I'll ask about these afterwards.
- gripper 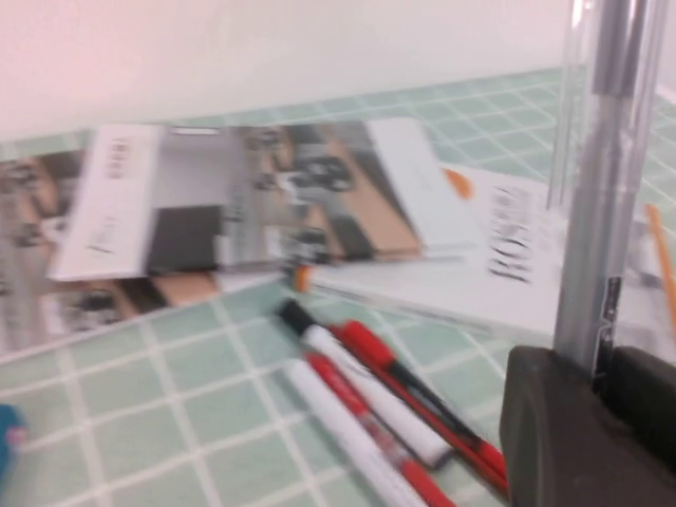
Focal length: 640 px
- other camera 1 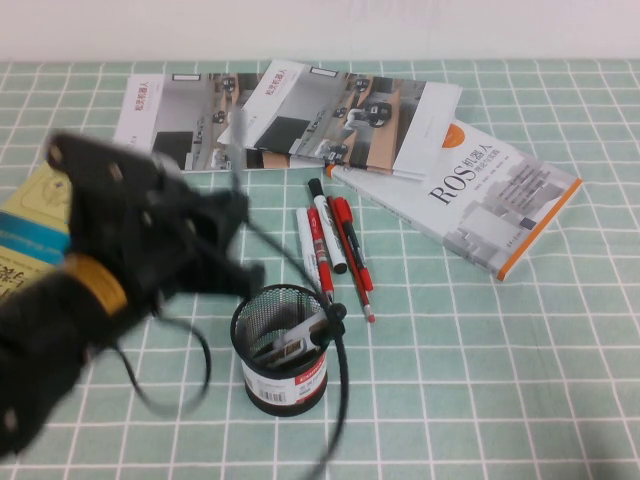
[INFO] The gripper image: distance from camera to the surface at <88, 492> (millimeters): 317
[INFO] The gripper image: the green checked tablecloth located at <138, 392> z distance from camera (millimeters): 366
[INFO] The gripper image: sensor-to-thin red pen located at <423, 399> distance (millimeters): 371
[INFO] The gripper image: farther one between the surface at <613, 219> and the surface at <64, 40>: surface at <64, 40>
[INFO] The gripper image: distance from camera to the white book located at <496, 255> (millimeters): 469
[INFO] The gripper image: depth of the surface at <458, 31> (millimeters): 713
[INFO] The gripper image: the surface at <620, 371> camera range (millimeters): 109
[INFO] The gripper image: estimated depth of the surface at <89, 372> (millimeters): 374
